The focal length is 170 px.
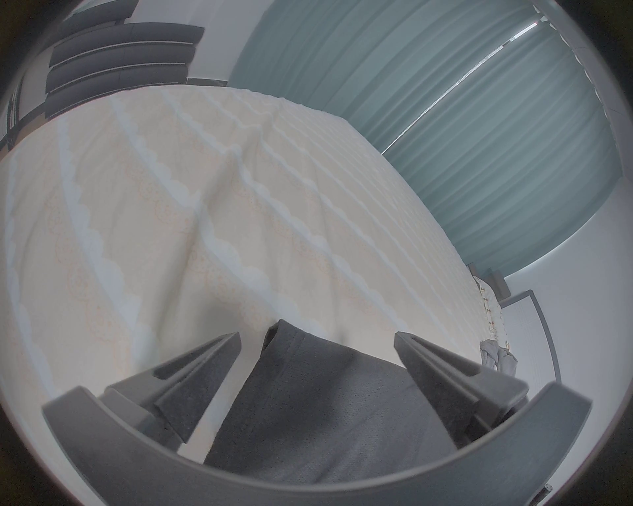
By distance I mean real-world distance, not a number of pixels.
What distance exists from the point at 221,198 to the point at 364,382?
189 millimetres

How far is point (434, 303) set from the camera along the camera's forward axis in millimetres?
290

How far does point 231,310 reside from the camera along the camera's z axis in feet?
0.316

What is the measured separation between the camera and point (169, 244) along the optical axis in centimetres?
9.0

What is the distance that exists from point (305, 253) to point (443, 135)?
1397 millimetres

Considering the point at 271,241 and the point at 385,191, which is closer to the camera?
the point at 271,241

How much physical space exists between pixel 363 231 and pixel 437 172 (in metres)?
1.252

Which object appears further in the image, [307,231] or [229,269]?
[307,231]

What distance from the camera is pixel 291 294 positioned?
0.418 feet

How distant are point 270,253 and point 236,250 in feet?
0.089

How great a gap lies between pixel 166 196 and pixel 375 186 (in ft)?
1.413

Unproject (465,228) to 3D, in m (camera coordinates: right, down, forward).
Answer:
(1.242, -0.207, 1.133)

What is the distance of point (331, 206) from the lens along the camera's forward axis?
0.739ft

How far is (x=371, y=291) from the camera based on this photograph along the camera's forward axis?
0.187m

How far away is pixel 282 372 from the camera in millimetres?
87

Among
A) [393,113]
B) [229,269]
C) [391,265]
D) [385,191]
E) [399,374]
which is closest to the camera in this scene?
[229,269]

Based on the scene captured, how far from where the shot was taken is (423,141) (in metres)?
0.942

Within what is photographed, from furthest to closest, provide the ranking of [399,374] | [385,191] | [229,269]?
[385,191], [399,374], [229,269]

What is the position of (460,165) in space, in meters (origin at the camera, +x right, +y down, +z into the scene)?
(1.037, -0.631, 0.911)

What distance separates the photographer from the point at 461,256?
1286mm

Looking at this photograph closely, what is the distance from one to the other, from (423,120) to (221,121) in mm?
1322

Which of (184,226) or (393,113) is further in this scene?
(393,113)

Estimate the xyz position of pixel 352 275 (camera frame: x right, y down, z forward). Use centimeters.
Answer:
(3.9, 2.4, 18.0)
